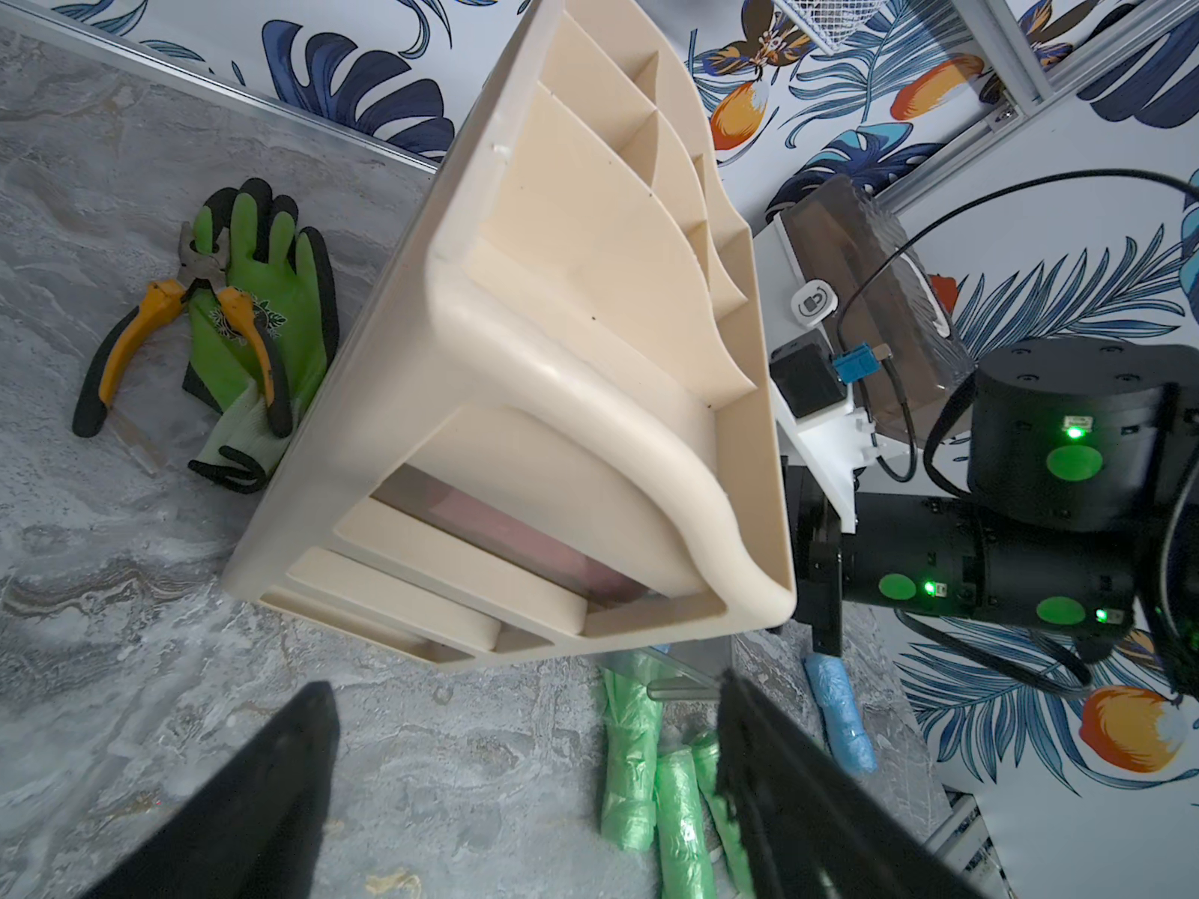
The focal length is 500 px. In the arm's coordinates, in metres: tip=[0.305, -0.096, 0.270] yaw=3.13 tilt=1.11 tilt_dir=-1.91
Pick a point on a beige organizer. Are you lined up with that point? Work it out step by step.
Beige organizer: pixel (525, 497)
Going straight down, the gripper lands at: (278, 737)
Gap right in the image ~ 0.013 m
Gap up in the image ~ 0.052 m
Image right, in the arm's axes = (cos(yaw), sin(yaw)) = (cos(3.13), sin(3.13)) = (-1.000, 0.012)
Image up, in the arm's axes = (-sin(yaw), cos(yaw)) = (-0.012, -1.000)
Move = gap right * image right + gap up * image up = 0.013 * (-1.000, 0.012) + 0.052 * (-0.012, -1.000) = (-0.014, -0.052) m
Goal = tip + move = (0.305, -0.096) + (-0.014, -0.052) = (0.291, -0.148) m
Distance to move = sqrt((-0.014)**2 + (-0.052)**2) = 0.054 m
Lined up (within 0.02 m)? 0.054 >= 0.02, so no
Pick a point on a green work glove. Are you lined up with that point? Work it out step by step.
Green work glove: pixel (281, 270)
Going straight down, the gripper lands at: (278, 737)
Gap right in the image ~ -0.070 m
Gap up in the image ~ 0.284 m
Image right, in the arm's axes = (cos(yaw), sin(yaw)) = (cos(3.13), sin(3.13)) = (-1.000, 0.012)
Image up, in the arm's axes = (-sin(yaw), cos(yaw)) = (-0.012, -1.000)
Move = gap right * image right + gap up * image up = -0.070 * (-1.000, 0.012) + 0.284 * (-0.012, -1.000) = (0.067, -0.285) m
Goal = tip + move = (0.305, -0.096) + (0.067, -0.285) = (0.372, -0.381) m
Distance to move = sqrt(0.067**2 + (-0.285)**2) = 0.293 m
Lined up (within 0.02 m)? 0.293 >= 0.02, so no
